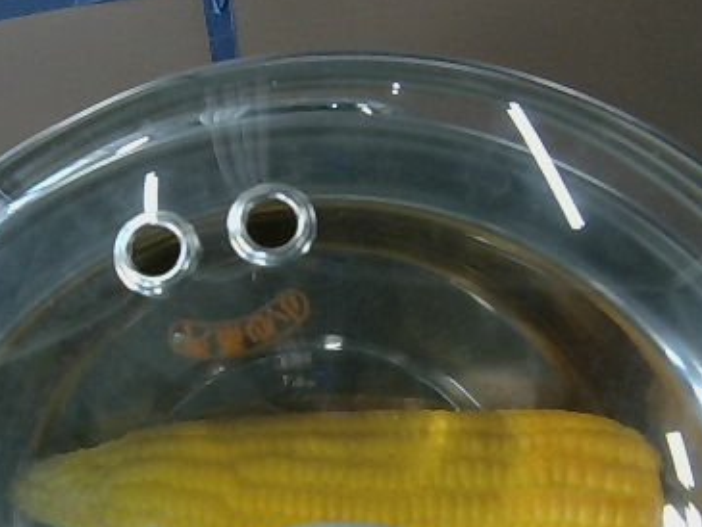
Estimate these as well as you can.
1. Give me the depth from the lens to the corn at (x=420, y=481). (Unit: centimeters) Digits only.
23.0
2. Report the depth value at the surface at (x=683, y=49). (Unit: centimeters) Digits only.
32.6
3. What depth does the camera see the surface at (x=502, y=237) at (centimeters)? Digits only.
22.0
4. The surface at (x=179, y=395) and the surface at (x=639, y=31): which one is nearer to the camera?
surface at (x=179, y=395)
